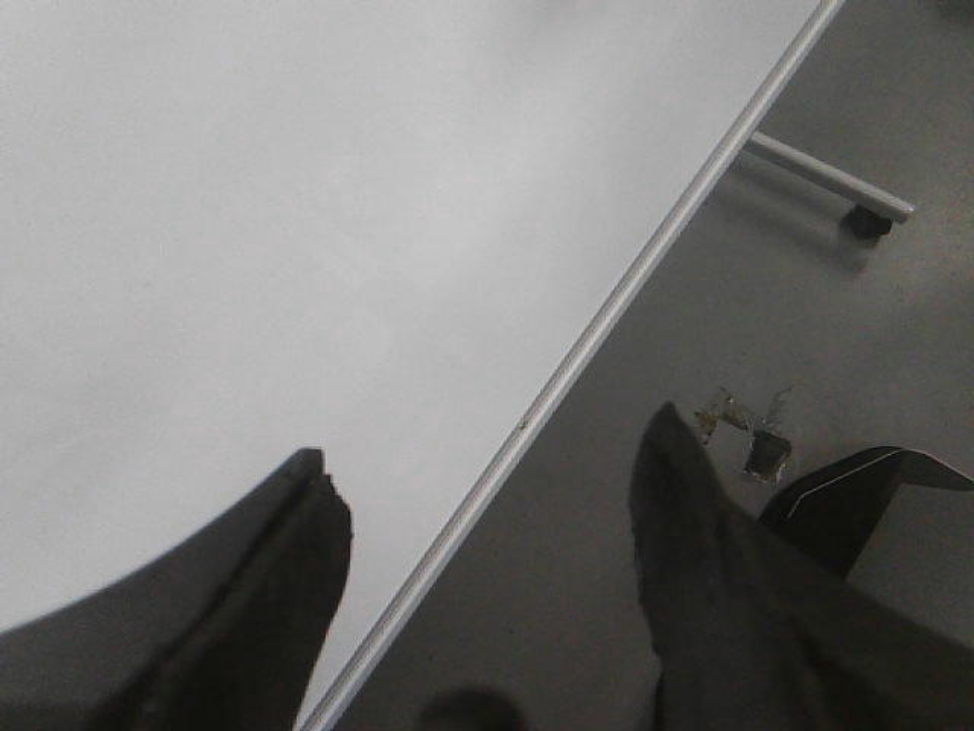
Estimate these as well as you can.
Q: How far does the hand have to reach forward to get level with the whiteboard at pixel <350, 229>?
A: Approx. 0.23 m.
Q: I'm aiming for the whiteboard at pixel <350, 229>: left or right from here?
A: Left.
